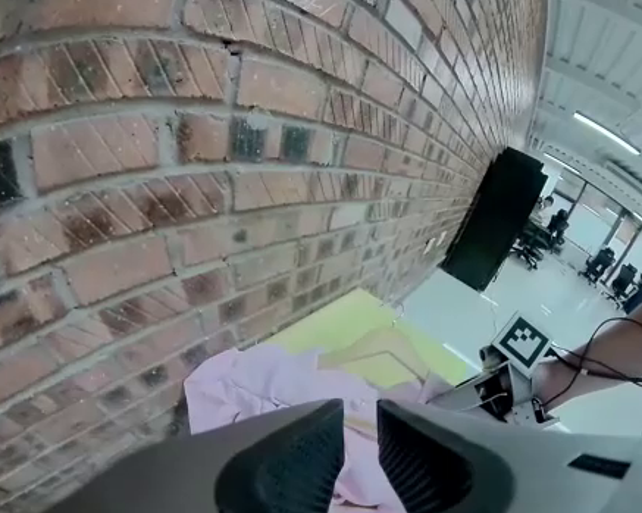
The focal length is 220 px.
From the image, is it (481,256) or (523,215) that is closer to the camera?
(523,215)

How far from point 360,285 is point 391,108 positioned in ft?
1.59

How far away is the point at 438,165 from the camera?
658mm

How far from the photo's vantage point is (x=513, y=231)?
4.337 feet

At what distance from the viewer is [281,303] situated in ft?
1.40

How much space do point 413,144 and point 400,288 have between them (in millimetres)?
795

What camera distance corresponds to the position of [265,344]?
0.42 metres

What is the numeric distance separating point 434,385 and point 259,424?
27.7cm

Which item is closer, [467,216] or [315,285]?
[315,285]

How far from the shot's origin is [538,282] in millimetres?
2214

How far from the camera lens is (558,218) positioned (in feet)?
9.24

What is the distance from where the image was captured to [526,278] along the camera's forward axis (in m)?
2.23

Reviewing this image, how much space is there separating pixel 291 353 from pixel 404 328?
30.4 cm

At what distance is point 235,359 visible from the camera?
361 mm

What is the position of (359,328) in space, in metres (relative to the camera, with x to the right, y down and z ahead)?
(0.091, 0.176, 0.513)

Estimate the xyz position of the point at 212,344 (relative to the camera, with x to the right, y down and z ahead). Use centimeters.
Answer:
(-18.3, 13.9, 33.6)

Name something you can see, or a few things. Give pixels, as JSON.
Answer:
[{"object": "clothing", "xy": [256, 387]}]

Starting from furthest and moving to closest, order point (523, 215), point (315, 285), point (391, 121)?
point (523, 215) → point (315, 285) → point (391, 121)
